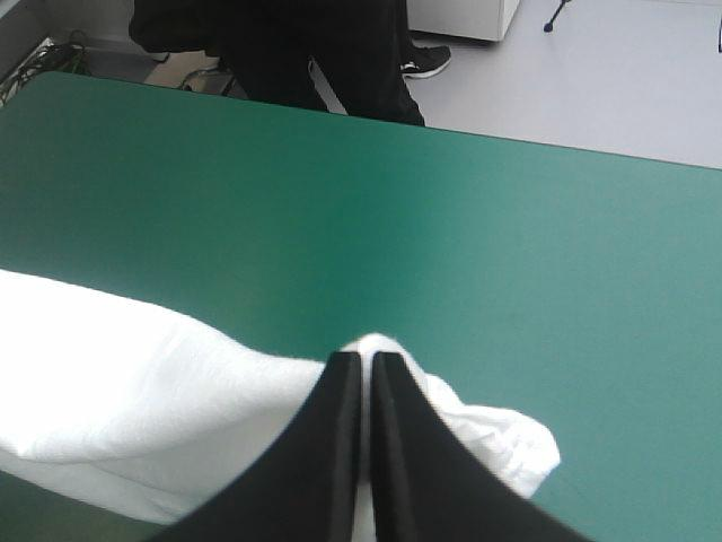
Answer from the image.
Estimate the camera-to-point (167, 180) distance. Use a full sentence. From the viewpoint of this photo, point (167, 180) is 71.2 cm away.
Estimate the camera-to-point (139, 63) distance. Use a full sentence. From the viewpoint of this photo, point (139, 63) is 235.7 cm away.
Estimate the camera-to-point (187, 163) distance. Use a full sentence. From the viewpoint of this photo, point (187, 163) is 72.5 cm away.
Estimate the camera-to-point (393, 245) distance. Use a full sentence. From the viewpoint of this photo, point (393, 245) is 60.7 cm away.
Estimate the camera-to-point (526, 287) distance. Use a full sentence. From the viewpoint of this photo, point (526, 287) is 55.4 cm away.
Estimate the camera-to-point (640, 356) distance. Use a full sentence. From the viewpoint of this photo, point (640, 356) is 49.9 cm away.
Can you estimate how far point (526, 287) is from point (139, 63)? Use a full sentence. The vector from point (139, 63) to point (526, 287) has a length of 225.3 cm.
